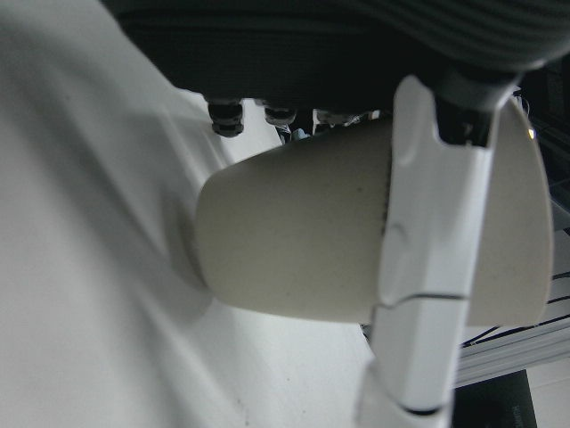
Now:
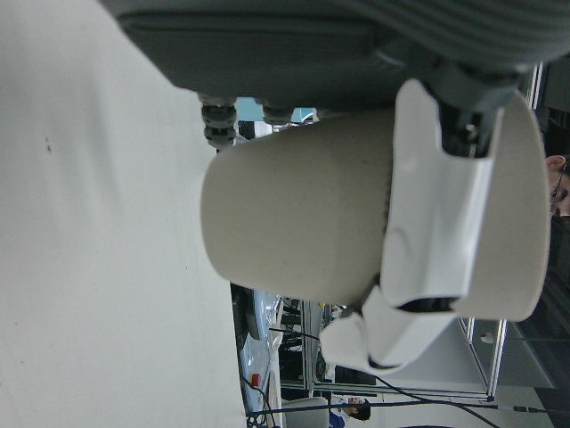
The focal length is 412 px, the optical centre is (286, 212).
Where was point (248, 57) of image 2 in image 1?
on the gripper
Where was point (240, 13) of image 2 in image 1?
on the gripper
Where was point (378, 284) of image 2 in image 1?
on the gripper
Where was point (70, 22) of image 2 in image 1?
hidden
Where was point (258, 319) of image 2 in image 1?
hidden
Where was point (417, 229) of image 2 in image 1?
moved
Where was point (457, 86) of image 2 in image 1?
on the gripper
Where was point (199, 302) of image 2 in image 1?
hidden
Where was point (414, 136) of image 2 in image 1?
moved
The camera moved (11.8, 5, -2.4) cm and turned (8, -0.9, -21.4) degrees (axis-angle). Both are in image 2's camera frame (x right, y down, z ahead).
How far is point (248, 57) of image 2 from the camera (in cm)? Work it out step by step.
Match in image 1: it moves with the camera, so can't triangulate
Depth: about 8.0 cm
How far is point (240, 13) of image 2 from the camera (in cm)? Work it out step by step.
Match in image 1: it moves with the camera, so can't triangulate
Depth: about 7.2 cm
